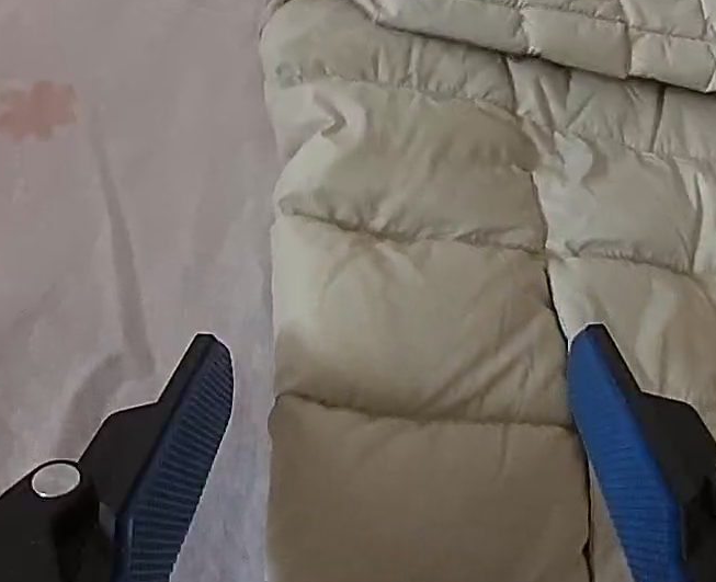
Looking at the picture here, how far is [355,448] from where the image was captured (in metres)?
0.13

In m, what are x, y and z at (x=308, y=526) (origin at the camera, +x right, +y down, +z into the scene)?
(-0.009, 0.044, 0.118)

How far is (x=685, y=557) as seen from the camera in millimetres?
70

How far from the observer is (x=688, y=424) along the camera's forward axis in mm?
90

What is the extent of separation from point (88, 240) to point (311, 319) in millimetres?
59

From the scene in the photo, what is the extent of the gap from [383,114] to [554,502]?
0.10 metres

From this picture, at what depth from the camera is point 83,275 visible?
147mm

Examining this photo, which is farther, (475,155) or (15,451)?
(475,155)

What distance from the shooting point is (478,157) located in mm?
172

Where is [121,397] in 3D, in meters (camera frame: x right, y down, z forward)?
(-0.051, 0.025, 0.140)

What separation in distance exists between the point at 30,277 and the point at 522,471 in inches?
4.58

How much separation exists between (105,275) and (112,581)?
0.300ft

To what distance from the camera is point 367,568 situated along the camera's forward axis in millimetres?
116

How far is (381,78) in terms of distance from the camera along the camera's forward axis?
172 mm

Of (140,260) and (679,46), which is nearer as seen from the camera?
(140,260)

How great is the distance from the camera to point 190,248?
0.528 ft

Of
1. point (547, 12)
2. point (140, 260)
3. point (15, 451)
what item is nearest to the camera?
point (15, 451)

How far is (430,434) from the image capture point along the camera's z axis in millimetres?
132

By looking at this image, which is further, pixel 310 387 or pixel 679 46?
pixel 679 46

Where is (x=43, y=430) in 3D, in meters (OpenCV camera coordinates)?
(-0.066, 0.032, 0.130)

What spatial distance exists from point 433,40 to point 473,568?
14.3 centimetres

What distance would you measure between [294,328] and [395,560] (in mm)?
51

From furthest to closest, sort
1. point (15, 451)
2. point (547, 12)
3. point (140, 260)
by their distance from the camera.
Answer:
point (547, 12), point (140, 260), point (15, 451)
